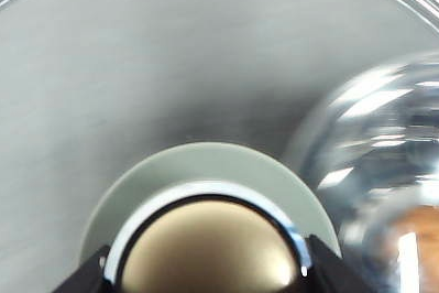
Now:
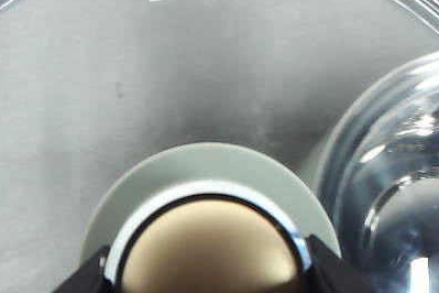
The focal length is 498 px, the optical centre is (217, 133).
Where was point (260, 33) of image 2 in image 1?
[229, 51]
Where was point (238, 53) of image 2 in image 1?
[208, 72]
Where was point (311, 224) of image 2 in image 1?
on the gripper
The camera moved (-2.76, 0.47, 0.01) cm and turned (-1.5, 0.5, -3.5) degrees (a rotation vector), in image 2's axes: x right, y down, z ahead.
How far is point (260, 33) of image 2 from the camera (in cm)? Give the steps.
Match in image 1: (229, 51)
Lens distortion: small
With the camera's turn undone = (229, 51) rotated by (1.5, -0.5, 3.5) degrees = (230, 38)
Shift in x = 230 - 260 = -30 px
Pixels from centre = 230 - 217 = 13 px
Depth = (focal length * move right - pixels from centre * move ahead) / shift = (498 * (-2.76) - 13 * 0.01) / (-30) = (-1374.48 - 0.13) / (-30) = -1374.61 / (-30) = 45.8 cm
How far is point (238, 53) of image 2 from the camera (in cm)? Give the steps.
Match in image 1: (208, 72)
Lens distortion: small
With the camera's turn undone = (208, 72) rotated by (1.5, -0.5, 3.5) degrees = (208, 58)
Shift in x = 208 - 238 = -30 px
Pixels from centre = 208 - 217 = -9 px
Depth = (focal length * move right - pixels from centre * move ahead) / shift = (498 * (-2.76) - (-9) * 0.01) / (-30) = (-1374.48 - (-0.09)) / (-30) = -1374.39 / (-30) = 45.8 cm
